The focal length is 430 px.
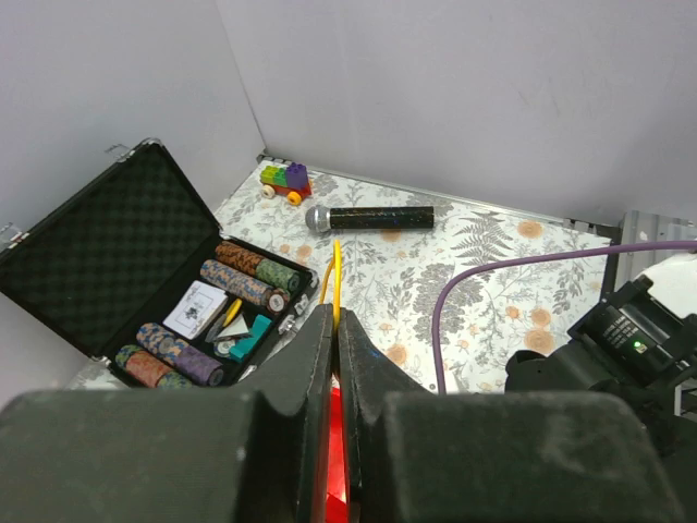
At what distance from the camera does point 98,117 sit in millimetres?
625

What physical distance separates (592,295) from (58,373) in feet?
2.759

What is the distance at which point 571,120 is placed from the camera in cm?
63.8

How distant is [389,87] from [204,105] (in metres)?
0.348

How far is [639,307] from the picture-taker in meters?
0.347

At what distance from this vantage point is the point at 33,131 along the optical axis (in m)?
0.553

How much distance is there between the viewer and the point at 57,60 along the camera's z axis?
55.7 centimetres

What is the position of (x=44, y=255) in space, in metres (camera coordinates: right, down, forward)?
(-0.397, -0.013, 0.568)

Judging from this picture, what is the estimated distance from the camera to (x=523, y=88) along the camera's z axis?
0.635 meters

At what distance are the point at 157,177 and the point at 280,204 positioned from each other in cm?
25.8

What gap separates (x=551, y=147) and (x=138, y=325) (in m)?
0.724

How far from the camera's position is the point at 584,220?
760mm

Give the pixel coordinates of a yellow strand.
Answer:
(335, 267)

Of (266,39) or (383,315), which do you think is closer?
(383,315)

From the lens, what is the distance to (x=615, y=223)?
74.0 cm

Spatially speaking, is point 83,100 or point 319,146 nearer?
point 83,100

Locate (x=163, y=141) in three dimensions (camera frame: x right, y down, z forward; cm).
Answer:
(-30.7, -21.7, 74.1)

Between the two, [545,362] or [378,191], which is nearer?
[545,362]
